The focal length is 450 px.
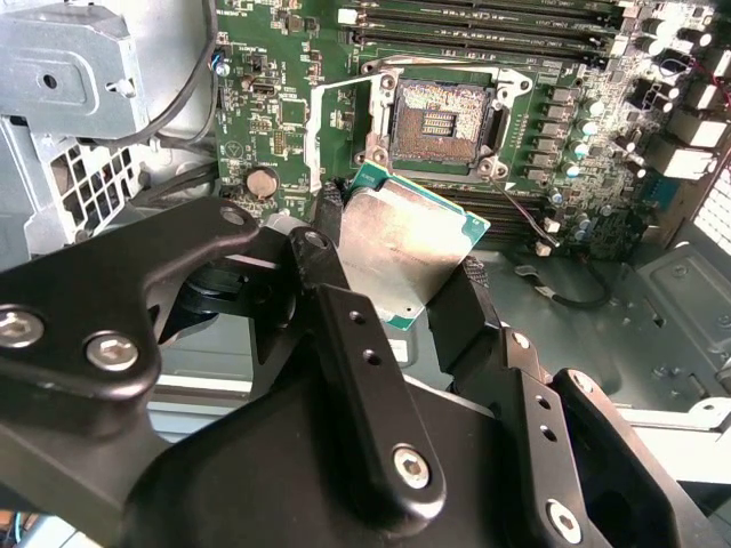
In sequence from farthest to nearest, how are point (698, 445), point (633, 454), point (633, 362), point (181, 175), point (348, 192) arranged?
point (181, 175) → point (633, 362) → point (698, 445) → point (348, 192) → point (633, 454)

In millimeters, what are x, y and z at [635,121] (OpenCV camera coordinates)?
(171, -95, 282)

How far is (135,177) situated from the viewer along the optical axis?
31.9 cm

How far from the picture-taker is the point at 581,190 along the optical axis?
310 millimetres

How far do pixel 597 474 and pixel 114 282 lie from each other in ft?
0.336

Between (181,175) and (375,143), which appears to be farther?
(181,175)

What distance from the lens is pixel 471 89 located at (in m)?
0.272

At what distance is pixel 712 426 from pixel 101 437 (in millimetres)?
269

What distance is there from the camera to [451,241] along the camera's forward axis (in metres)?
0.143

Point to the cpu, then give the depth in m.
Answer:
(407,246), 0.143 m

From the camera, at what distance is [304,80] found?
10.76 inches

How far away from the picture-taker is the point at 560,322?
0.945 feet

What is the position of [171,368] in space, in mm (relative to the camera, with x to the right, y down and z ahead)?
(-92, 46, 215)

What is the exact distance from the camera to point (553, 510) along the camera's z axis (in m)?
0.069

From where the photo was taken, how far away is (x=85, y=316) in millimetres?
66

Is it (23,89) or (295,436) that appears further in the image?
(23,89)

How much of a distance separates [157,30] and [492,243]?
261mm

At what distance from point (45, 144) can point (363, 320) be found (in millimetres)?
221
